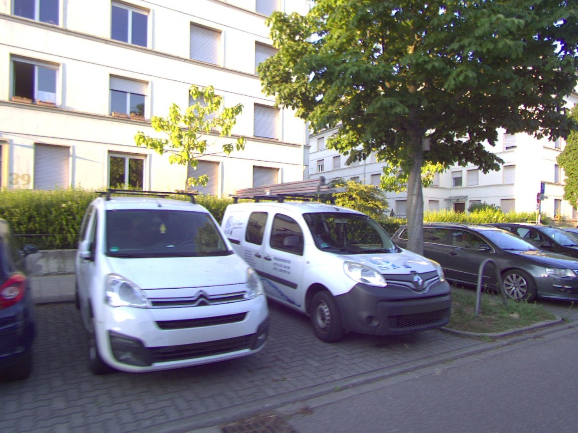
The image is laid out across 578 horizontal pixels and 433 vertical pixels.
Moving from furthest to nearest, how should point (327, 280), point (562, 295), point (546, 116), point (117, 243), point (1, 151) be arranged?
point (1, 151), point (546, 116), point (562, 295), point (117, 243), point (327, 280)

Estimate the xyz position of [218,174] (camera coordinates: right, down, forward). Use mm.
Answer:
(-3361, -1898, 18044)

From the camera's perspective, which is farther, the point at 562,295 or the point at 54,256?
the point at 54,256

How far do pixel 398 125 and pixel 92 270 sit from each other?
6.49 meters

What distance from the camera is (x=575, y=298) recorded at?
8.31 metres

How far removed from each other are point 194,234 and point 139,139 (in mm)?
8812

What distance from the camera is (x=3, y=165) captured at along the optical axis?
13.2 meters

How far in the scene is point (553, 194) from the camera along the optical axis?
37.2 metres

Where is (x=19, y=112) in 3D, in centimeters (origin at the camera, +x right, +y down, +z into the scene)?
(-988, -368, 1344)

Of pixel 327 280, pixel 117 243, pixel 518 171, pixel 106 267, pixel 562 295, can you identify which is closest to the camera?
pixel 106 267

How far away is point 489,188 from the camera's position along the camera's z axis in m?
39.0

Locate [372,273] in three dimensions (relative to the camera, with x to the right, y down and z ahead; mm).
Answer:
(999, 663, 4718)

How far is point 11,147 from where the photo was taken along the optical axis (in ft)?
43.8

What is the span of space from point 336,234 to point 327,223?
0.26 m

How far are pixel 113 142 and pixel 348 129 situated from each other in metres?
10.8

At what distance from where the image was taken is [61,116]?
14.2 meters

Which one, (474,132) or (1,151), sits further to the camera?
(1,151)

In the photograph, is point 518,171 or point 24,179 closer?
point 24,179

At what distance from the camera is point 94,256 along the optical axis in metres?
3.80

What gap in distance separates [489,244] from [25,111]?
15.4m

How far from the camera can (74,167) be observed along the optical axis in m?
14.5

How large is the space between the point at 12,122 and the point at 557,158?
120ft

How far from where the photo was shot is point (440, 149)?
843 centimetres
